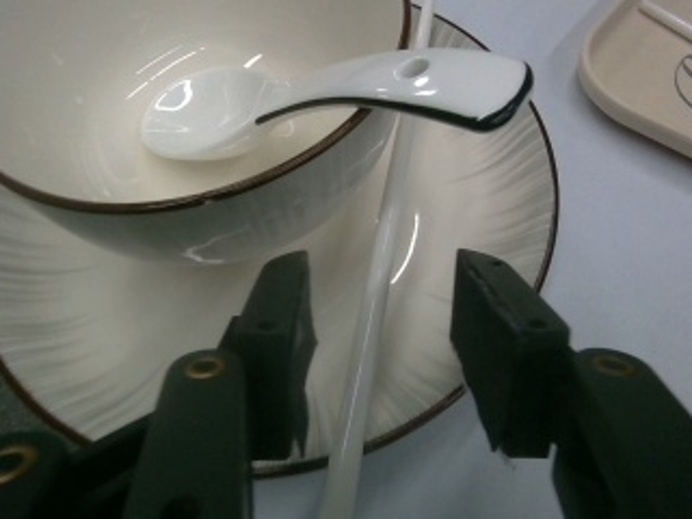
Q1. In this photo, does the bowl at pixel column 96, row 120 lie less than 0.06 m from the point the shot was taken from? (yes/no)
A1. no

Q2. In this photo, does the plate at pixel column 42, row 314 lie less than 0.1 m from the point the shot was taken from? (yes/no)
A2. no

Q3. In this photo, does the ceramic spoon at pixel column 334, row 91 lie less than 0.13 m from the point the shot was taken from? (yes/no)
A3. yes

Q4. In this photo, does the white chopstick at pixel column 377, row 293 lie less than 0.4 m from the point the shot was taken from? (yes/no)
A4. yes

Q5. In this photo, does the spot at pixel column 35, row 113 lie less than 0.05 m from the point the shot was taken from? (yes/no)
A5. no

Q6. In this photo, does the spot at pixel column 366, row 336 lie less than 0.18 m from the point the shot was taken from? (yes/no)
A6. yes

